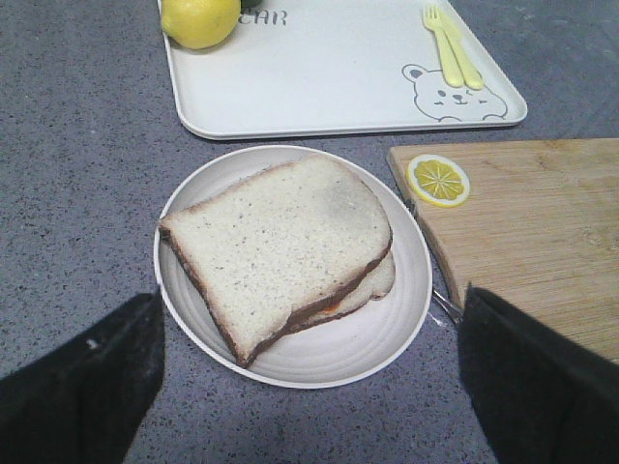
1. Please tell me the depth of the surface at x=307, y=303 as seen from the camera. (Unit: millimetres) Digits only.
293
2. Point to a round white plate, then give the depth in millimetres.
x=377, y=338, 330 mm
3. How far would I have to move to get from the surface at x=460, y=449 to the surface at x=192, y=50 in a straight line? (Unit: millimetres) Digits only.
419
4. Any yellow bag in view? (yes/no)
No.
